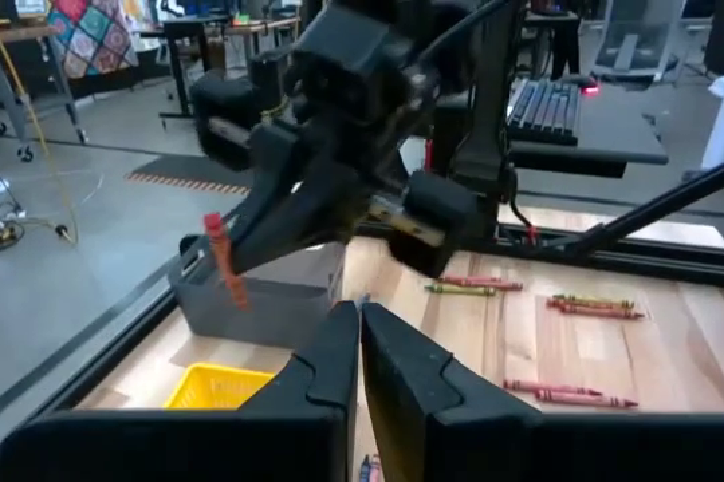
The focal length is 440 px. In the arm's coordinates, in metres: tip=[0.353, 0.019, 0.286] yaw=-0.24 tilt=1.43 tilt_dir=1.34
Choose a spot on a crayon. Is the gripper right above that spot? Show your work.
Crayon: at (220, 261)
Where the gripper would land: below the picture
Offset right in the picture ≈ -0.064 m
Offset up in the picture ≈ 0.104 m
Picture right, in the arm's axes = (cos(yaw), sin(yaw)) = (cos(-0.24), sin(-0.24)) = (0.971, -0.238)
Picture up, in the arm's axes = (-sin(yaw), cos(yaw)) = (0.238, 0.971)
Move = offset right × picture right + offset up × picture up = -0.064 × (0.971, -0.238) + 0.104 × (0.238, 0.971) = (-0.037, 0.116) m
Goal = tip + move = (0.353, 0.019) + (-0.037, 0.116) = (0.316, 0.135) m
Distance to move = √((-0.037)² + 0.116²) = 0.122 m
Lined up (within 0.02 m)? 0.122 ≥ 0.02, so no
